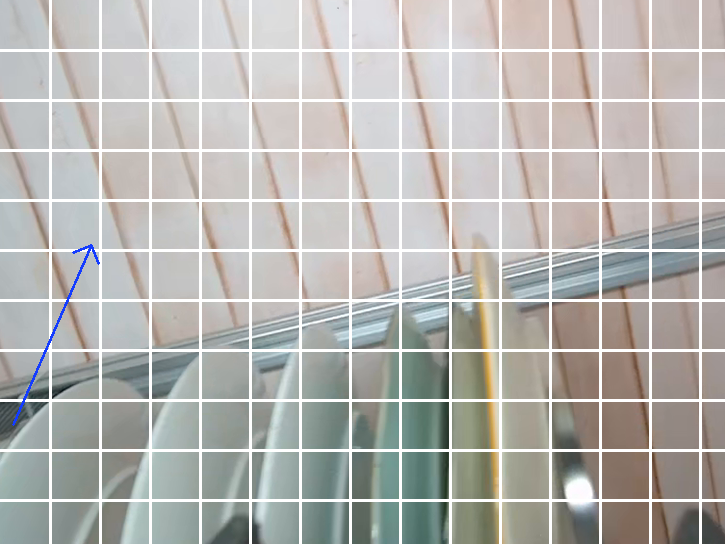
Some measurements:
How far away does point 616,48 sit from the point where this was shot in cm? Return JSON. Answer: {"estimate_cm": 49.3}
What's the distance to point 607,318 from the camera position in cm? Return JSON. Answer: {"estimate_cm": 56.5}
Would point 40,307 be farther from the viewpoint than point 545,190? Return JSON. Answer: {"estimate": true}
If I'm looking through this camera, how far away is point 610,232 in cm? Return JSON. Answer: {"estimate_cm": 54.9}
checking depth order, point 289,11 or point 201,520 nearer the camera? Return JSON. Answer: {"estimate": "point 201,520"}
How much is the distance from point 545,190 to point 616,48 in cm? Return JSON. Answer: {"estimate_cm": 12.8}
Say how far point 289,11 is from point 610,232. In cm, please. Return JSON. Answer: {"estimate_cm": 32.8}
